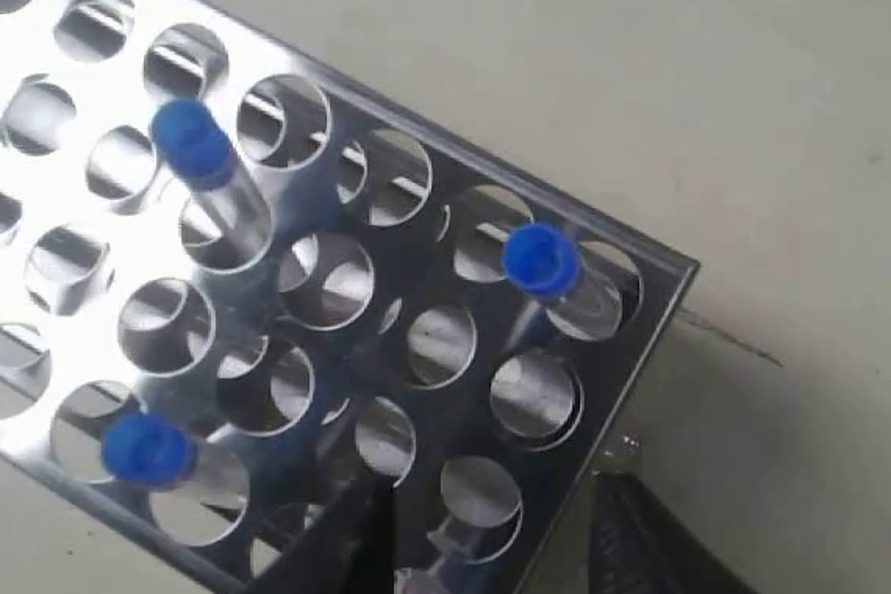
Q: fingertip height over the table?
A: Roughly 12.4 cm
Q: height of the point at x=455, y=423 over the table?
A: Roughly 8.6 cm
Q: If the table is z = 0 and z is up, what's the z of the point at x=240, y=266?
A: Roughly 8.5 cm
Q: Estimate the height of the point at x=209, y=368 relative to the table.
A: Roughly 8.5 cm
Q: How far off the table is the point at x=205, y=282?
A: Roughly 8.5 cm
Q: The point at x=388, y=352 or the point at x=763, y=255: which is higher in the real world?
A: The point at x=388, y=352
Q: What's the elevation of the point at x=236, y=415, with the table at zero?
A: Roughly 8.1 cm
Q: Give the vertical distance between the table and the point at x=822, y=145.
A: Roughly 0.0 cm
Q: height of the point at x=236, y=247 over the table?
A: Roughly 8.5 cm
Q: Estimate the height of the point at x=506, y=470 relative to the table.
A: Roughly 8.7 cm
